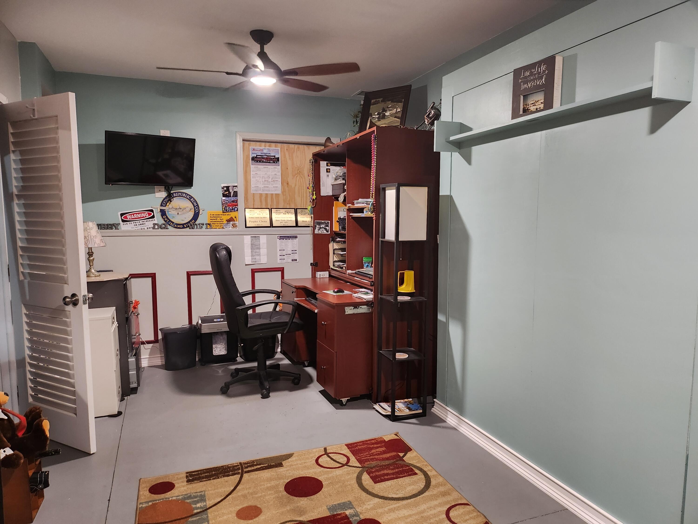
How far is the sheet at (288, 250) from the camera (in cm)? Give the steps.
Edge pixels: (288, 235), (287, 262)
True size ≈ 28.3 cm
Size in pixels = √((288 − 287)² + (262 − 235)²) = 27 px
Focal length ≈ 480 px
Depth = focal length × true size ÷ size in pixels = 480 × 28.3 ÷ 27 = 503.1 cm
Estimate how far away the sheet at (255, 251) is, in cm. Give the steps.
Edge pixels: (255, 235), (255, 264)
True size ≈ 27.9 cm
Size in pixels = 264 − 235 = 29 px
Depth = focal length × true size ÷ size in pixels = 480 × 27.9 ÷ 29 = 461.8 cm
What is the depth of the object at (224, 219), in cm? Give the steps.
Edge pixels: (207, 219), (238, 219)
True size ≈ 30.3 cm
Size in pixels = 238 − 207 = 31 px
Depth = focal length × true size ÷ size in pixels = 480 × 30.3 ÷ 31 = 469.2 cm
